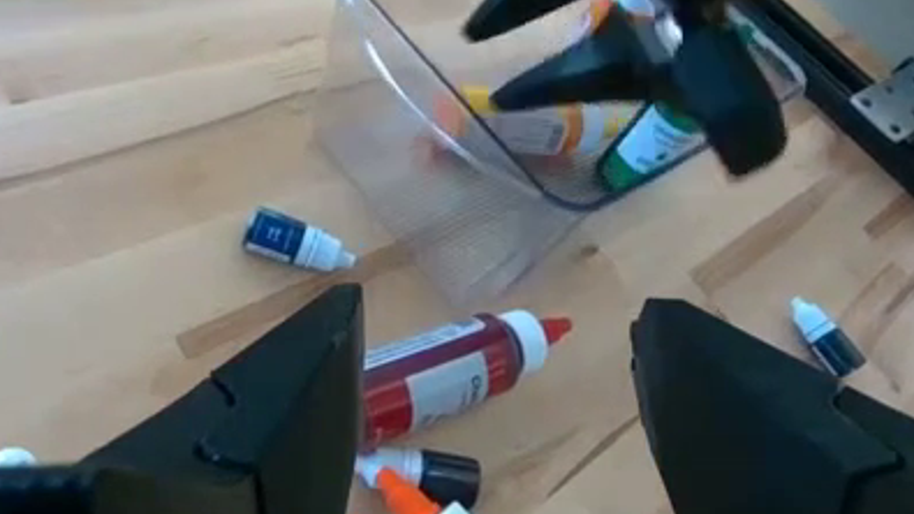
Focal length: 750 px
> Would a rule saying the gripper must be to the right of the orange food coloring bottle @ column 547, row 133, in the camera's view, be satisfied?
no
> Hand placement for shoving the orange food coloring bottle @ column 547, row 133 away from the gripper: right or left side of it, from the camera's view?
left
